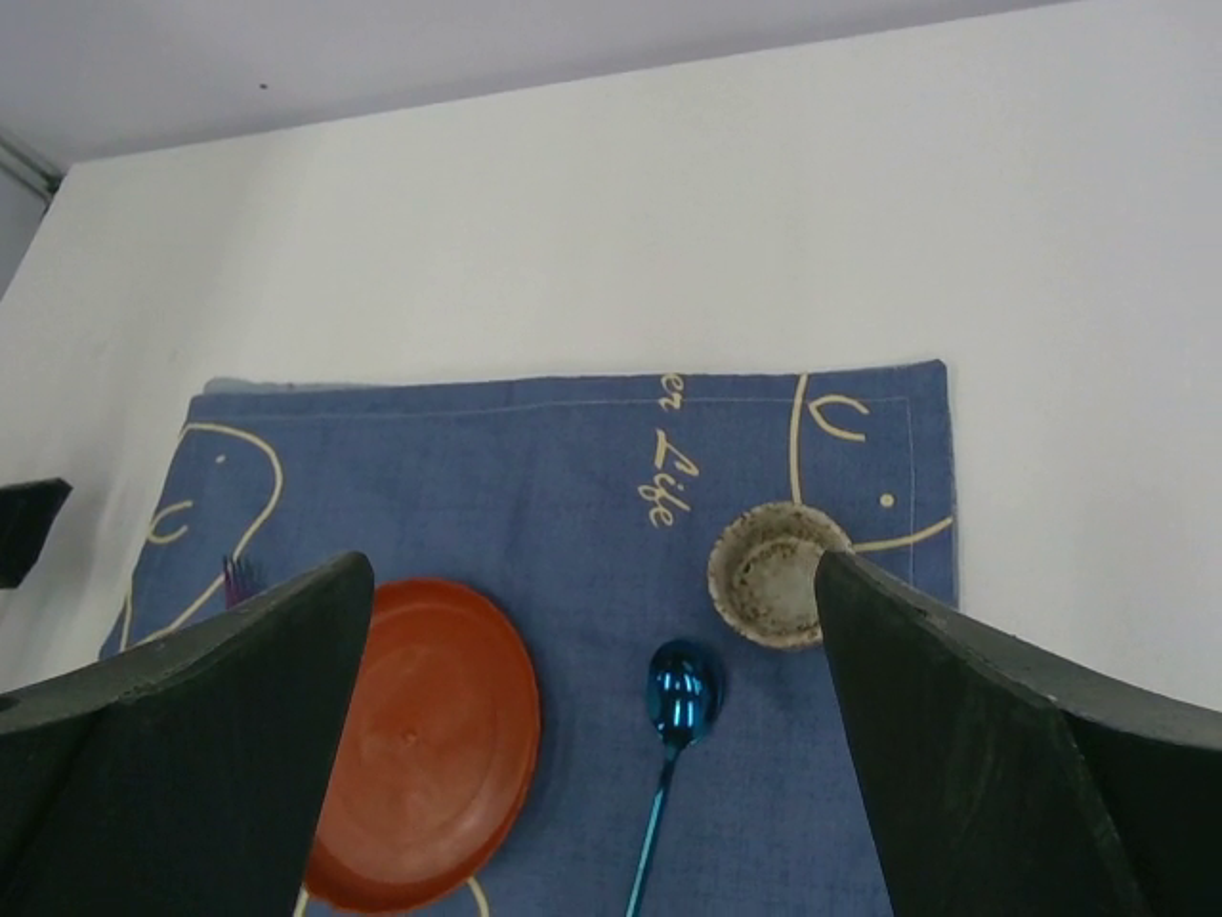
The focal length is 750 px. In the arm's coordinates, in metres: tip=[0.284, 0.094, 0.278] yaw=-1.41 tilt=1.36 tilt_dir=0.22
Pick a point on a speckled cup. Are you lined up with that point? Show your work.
Speckled cup: pixel (766, 554)
Where the gripper would land if lowered straight down: (748, 738)
Error right in the image ≈ 0.019 m
Error up in the image ≈ 0.092 m
Image right, in the arm's axes = (cos(yaw), sin(yaw)) = (cos(-1.41), sin(-1.41)) = (0.160, -0.987)
Image up, in the arm's axes = (-sin(yaw), cos(yaw)) = (0.987, 0.160)
Move = error right * image right + error up * image up = 0.019 * (0.160, -0.987) + 0.092 * (0.987, 0.160) = (0.094, -0.004) m
Goal = tip + move = (0.284, 0.094) + (0.094, -0.004) = (0.378, 0.090) m
Distance to move = sqrt(0.094^2 + (-0.004)^2) = 0.094 m
Lined up (within 0.02 m)? 0.094 >= 0.02, so no
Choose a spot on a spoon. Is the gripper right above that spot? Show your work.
Spoon: pixel (684, 692)
Where the gripper would land if lowered straight down: (748, 738)
Error right in the image ≈ -0.026 m
Error up in the image ≈ 0.019 m
Image right, in the arm's axes = (cos(yaw), sin(yaw)) = (cos(-1.41), sin(-1.41)) = (0.160, -0.987)
Image up, in the arm's axes = (-sin(yaw), cos(yaw)) = (0.987, 0.160)
Move = error right * image right + error up * image up = -0.026 * (0.160, -0.987) + 0.019 * (0.987, 0.160) = (0.015, 0.029) m
Goal = tip + move = (0.284, 0.094) + (0.015, 0.029) = (0.299, 0.123) m
Distance to move = sqrt(0.015^2 + 0.029^2) = 0.033 m
Lined up (within 0.02 m)? 0.033 >= 0.02, so no
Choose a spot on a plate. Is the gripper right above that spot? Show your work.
Plate: pixel (440, 746)
Where the gripper would land if lowered straight down: (748, 738)
Error right in the image ≈ -0.169 m
Error up in the image ≈ 0.002 m
Image right, in the arm's axes = (cos(yaw), sin(yaw)) = (cos(-1.41), sin(-1.41)) = (0.160, -0.987)
Image up, in the arm's axes = (-sin(yaw), cos(yaw)) = (0.987, 0.160)
Move = error right * image right + error up * image up = -0.169 * (0.160, -0.987) + 0.002 * (0.987, 0.160) = (-0.025, 0.167) m
Goal = tip + move = (0.284, 0.094) + (-0.025, 0.167) = (0.259, 0.261) m
Distance to move = sqrt((-0.025)^2 + 0.167^2) = 0.169 m
Lined up (within 0.02 m)? 0.169 >= 0.02, so no
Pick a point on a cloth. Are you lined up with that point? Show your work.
Cloth: pixel (520, 491)
Where the gripper would land if lowered straight down: (748, 738)
Error right in the image ≈ -0.127 m
Error up in the image ≈ 0.149 m
Image right, in the arm's axes = (cos(yaw), sin(yaw)) = (cos(-1.41), sin(-1.41)) = (0.160, -0.987)
Image up, in the arm's axes = (-sin(yaw), cos(yaw)) = (0.987, 0.160)
Move = error right * image right + error up * image up = -0.127 * (0.160, -0.987) + 0.149 * (0.987, 0.160) = (0.127, 0.149) m
Goal = tip + move = (0.284, 0.094) + (0.127, 0.149) = (0.411, 0.243) m
Distance to move = sqrt(0.127^2 + 0.149^2) = 0.196 m
Lined up (within 0.02 m)? 0.196 >= 0.02, so no
